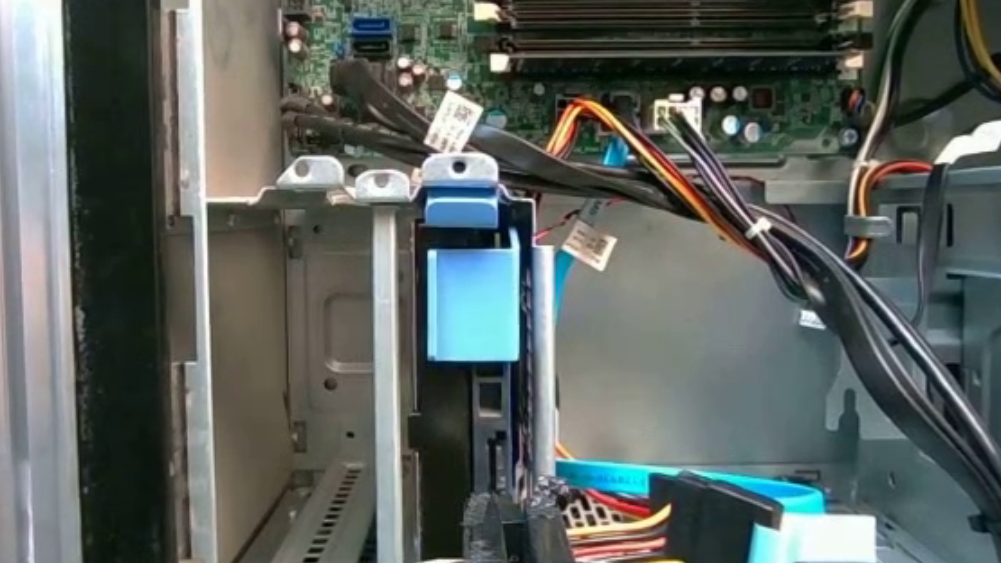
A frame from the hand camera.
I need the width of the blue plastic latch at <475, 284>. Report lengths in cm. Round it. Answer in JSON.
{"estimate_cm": 2}
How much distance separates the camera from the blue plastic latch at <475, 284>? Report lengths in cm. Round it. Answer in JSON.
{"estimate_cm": 16}
